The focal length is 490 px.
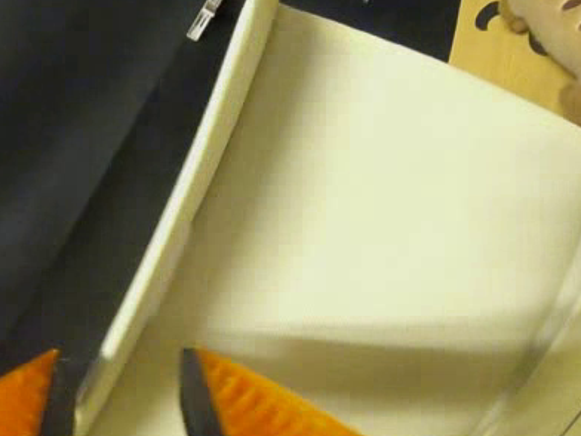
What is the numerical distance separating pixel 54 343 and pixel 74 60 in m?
0.567

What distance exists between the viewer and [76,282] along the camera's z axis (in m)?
0.756

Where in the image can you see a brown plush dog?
(578,20)

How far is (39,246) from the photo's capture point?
0.722 meters

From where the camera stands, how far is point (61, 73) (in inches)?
27.64

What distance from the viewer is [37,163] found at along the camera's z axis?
2.312 feet

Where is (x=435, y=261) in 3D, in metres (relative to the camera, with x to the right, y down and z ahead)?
(0.055, 0.019, 0.177)

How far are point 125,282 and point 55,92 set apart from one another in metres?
0.389

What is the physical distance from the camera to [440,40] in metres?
0.760

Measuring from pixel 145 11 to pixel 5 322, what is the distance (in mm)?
679

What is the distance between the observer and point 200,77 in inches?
31.32

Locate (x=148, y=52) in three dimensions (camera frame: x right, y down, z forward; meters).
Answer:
(-0.232, -0.325, 0.762)

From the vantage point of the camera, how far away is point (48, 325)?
74.3 centimetres

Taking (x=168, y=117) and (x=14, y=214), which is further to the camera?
(x=168, y=117)

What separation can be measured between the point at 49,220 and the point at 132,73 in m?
0.321

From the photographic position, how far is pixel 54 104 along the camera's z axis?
0.703 meters
